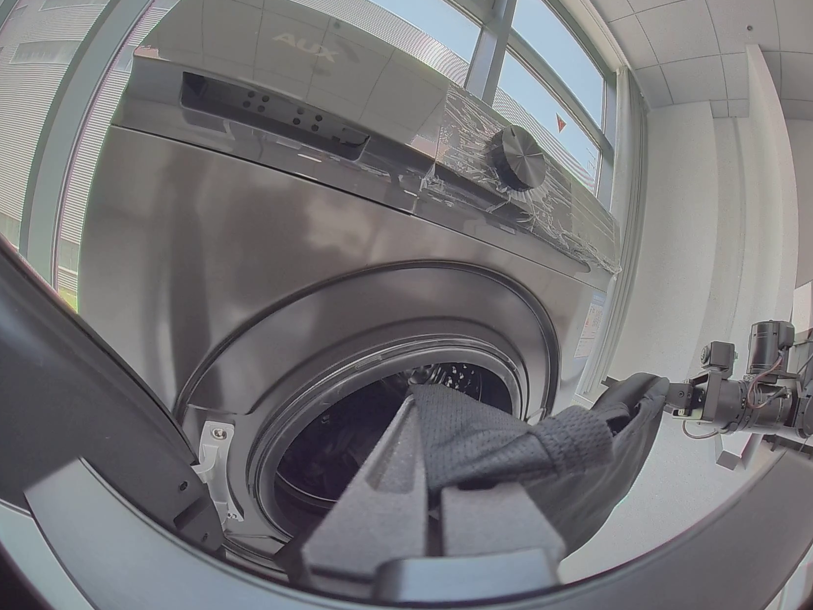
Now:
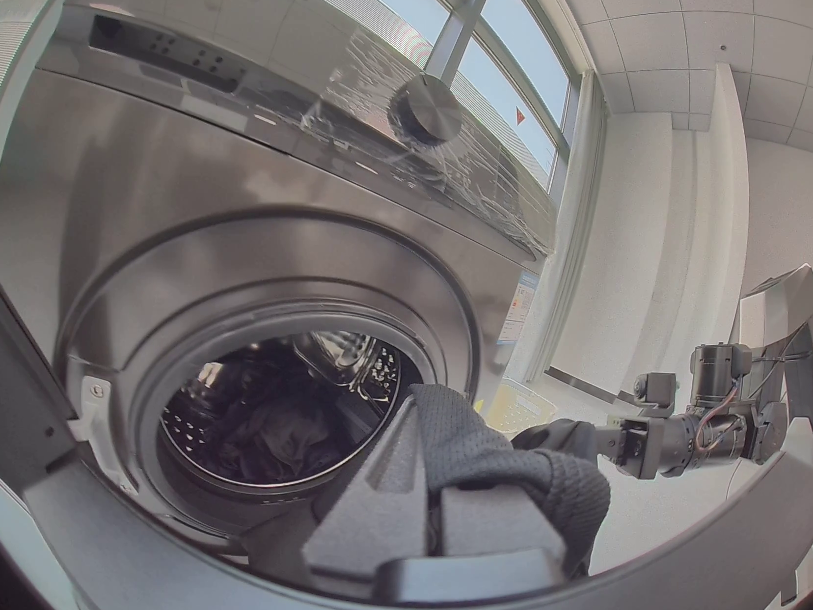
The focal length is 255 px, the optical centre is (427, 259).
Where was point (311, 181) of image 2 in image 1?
[429, 236]
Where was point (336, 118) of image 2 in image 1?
[448, 178]
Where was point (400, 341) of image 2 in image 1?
[495, 366]
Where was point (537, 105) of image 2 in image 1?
[577, 110]
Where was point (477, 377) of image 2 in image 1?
[554, 394]
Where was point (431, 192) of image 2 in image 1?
[522, 233]
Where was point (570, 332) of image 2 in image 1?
[627, 340]
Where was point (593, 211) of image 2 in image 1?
[643, 213]
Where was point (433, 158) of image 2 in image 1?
[524, 203]
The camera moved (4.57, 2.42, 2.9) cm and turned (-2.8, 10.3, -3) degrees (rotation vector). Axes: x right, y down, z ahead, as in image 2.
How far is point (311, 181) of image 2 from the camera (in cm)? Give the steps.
Same point in image 1: (429, 236)
Lens distortion: too large to triangulate
Estimated depth ≈ 15.4 cm
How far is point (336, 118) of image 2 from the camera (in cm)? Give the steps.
Same point in image 1: (448, 178)
Lens distortion: too large to triangulate
Estimated depth ≈ 14.8 cm
